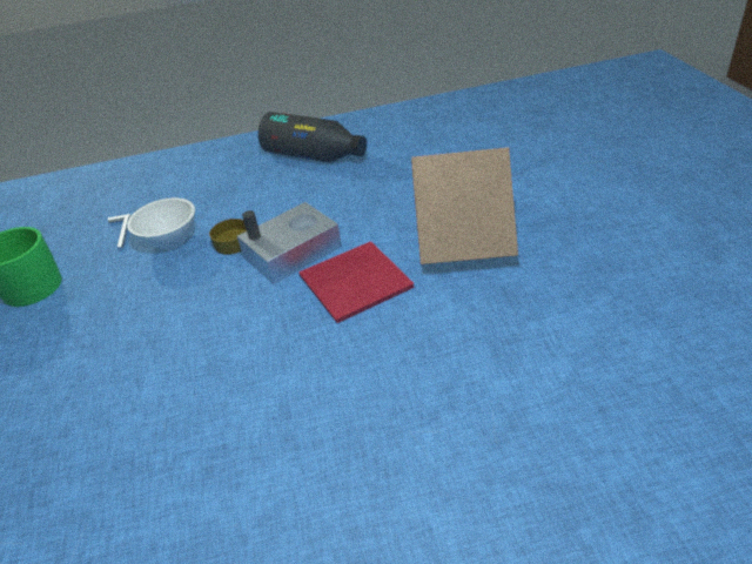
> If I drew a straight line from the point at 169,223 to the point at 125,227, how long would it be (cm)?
6.7
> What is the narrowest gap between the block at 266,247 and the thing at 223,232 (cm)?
1.5
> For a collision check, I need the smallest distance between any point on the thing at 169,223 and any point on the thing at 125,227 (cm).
3.2
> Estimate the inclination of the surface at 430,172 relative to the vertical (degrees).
39
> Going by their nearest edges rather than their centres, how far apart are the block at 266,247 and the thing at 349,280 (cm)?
0.9
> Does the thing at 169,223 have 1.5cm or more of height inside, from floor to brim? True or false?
true
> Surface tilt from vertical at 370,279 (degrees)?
90
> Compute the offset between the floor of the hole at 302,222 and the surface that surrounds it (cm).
1.7
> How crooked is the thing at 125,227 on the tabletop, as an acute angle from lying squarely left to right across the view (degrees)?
80
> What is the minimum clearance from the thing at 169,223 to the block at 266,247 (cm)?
7.5
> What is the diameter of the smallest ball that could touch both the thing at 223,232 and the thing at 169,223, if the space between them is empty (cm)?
2.4
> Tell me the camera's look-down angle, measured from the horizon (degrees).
40
